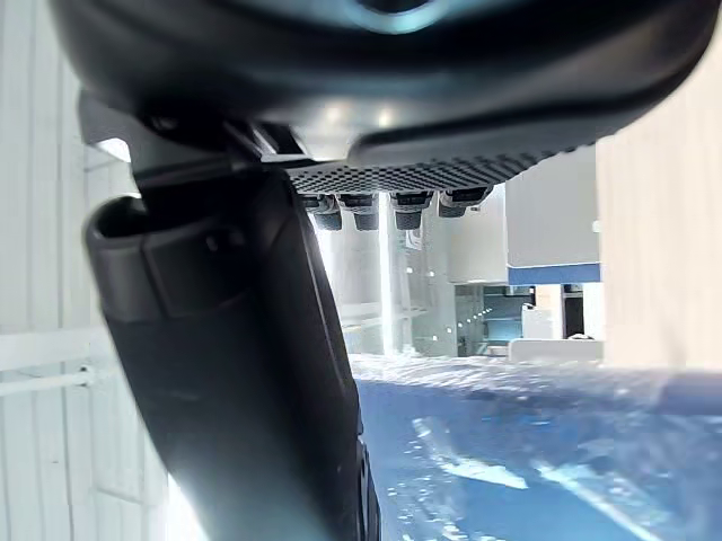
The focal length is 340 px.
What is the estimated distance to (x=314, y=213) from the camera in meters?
0.132

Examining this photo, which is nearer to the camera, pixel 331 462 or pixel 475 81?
pixel 475 81

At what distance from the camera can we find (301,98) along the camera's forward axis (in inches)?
2.00

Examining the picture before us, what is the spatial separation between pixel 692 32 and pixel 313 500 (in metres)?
0.096

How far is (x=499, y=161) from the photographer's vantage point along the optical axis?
0.066 meters

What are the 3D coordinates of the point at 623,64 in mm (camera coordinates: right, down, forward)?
(35, -29, 47)

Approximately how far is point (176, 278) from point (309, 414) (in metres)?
0.034

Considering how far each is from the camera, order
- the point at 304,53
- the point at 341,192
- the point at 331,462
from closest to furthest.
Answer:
1. the point at 304,53
2. the point at 331,462
3. the point at 341,192

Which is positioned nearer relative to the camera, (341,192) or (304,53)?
(304,53)

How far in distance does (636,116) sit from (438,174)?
1.78 inches

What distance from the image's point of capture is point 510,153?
0.198ft

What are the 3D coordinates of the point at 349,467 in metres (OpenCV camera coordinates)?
(-0.004, 0.043, 0.076)

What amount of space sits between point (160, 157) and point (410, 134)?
0.039 metres

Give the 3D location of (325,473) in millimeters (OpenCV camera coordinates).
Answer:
(-8, 39, 67)

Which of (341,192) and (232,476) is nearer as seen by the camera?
(232,476)

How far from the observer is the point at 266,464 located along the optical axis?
6.1 centimetres

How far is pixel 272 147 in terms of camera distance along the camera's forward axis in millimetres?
63

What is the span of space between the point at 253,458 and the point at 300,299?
0.096 ft

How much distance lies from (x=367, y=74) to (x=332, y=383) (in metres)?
0.056

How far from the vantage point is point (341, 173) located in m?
0.082

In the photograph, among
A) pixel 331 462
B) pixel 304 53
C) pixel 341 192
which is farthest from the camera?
pixel 341 192

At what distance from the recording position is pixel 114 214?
50mm

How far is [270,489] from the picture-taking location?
62 mm
